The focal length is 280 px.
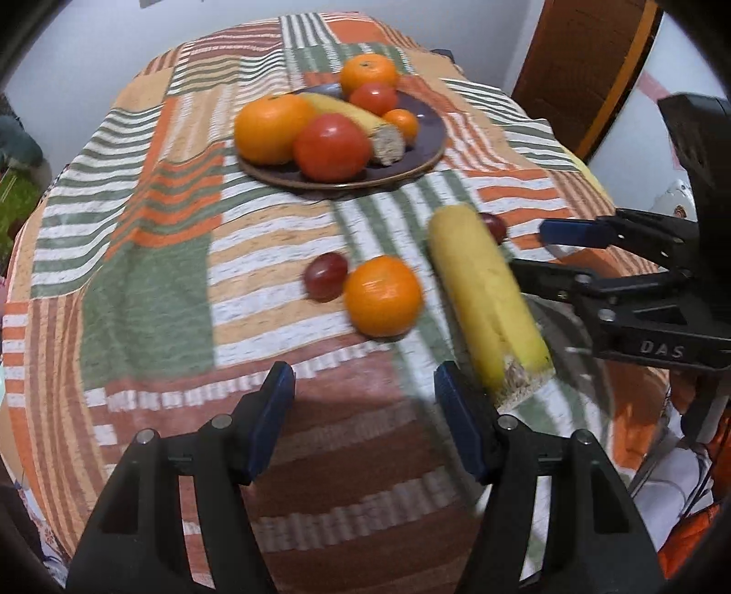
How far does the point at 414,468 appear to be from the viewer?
0.10 metres

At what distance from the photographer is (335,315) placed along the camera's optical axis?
5.53 inches

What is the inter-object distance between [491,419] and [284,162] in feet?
0.68

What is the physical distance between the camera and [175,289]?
139 mm

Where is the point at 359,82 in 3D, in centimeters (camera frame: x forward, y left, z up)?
(21.8, 0.8, 20.8)

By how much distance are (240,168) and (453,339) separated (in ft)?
0.66

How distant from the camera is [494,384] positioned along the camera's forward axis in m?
0.09

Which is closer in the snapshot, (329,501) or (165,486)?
(165,486)

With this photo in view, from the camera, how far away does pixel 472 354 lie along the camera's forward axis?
0.359ft

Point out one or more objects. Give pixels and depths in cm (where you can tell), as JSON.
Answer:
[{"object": "wooden door", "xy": [590, 69]}, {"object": "mandarin", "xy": [383, 296], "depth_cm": 11.8}, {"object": "dark purple plate", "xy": [427, 151], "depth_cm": 20.3}]

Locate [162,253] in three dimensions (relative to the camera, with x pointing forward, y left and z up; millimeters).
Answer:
(153, 139, 28)

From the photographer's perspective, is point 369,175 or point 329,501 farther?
point 369,175

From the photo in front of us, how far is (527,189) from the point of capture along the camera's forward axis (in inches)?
8.20

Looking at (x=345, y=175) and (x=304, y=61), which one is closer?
(x=345, y=175)

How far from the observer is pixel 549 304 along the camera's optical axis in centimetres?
13.9

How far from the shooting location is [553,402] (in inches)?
3.94

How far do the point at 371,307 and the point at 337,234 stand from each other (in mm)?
66

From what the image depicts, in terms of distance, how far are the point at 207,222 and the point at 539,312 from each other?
0.720 ft
